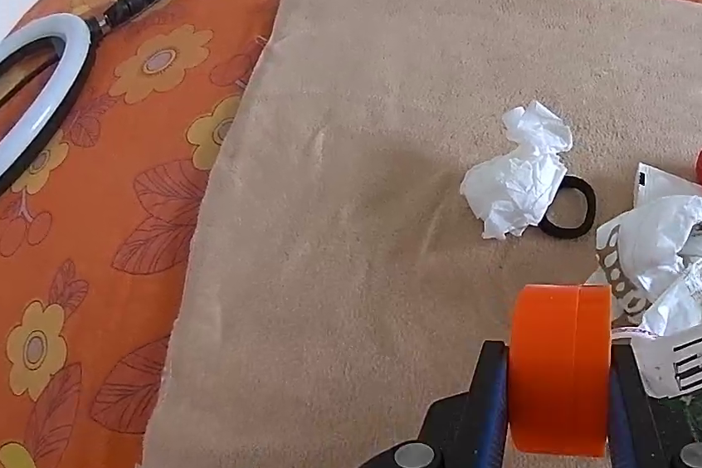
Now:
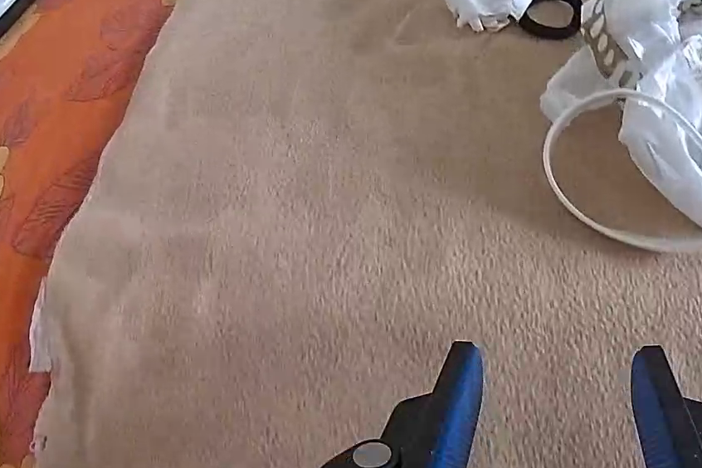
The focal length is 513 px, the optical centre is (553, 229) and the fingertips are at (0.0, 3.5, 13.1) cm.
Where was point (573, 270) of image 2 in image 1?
out of view
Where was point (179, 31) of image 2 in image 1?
[218, 217]
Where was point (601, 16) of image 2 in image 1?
[614, 251]
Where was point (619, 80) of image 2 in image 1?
[628, 303]
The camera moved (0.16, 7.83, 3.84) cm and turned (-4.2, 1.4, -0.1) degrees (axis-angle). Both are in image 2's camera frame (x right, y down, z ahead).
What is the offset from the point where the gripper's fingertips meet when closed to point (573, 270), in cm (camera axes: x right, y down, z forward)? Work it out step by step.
Match in image 1: out of view, so can't triangulate
Depth by eye ≈ 17.8 cm
Right of the camera = (x - centre x) * depth / focal length = (573 - 553) * 17.8 / 513 = 0.7 cm
Down from the camera = (y - centre y) * depth / focal length = (270 - 229) * 17.8 / 513 = 1.4 cm
From the fingertips = (right, down, depth) - fingertips = (0.7, 1.4, 17.8) - (0.0, 3.5, 13.1) = (0.7, -2.1, 4.7) cm
If I closed now, would that point be between the fingertips? no
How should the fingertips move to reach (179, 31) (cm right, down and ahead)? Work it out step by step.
Match in image 1: (218, 217)
Lens distortion: too large to triangulate
Depth by eye ≈ 20.2 cm
Right of the camera ≈ -19.7 cm
Down from the camera ≈ -10.4 cm
From the fingertips = (right, down, depth) - fingertips = (-19.7, -10.4, 20.2) - (0.0, 3.5, 13.1) = (-19.7, -13.9, 7.1) cm
If I closed now, would that point be between the fingertips? no
